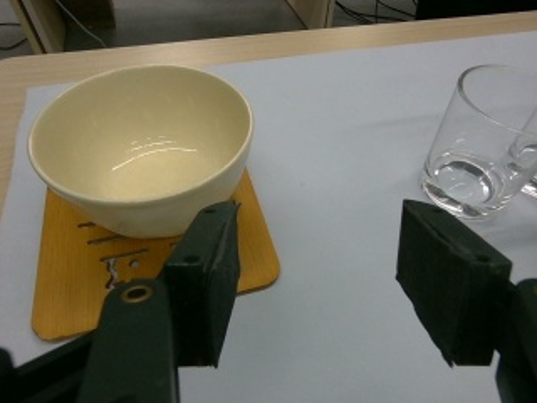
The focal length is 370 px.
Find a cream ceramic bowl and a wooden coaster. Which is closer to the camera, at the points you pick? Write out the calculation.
Cream ceramic bowl: at (140, 136), depth ≈ 25.8 cm
Wooden coaster: at (91, 259), depth ≈ 22.2 cm
Comparison: 22.2 < 25.8
Closer: wooden coaster
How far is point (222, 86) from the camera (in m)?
0.237
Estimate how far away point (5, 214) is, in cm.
24.4
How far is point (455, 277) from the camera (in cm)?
7.5
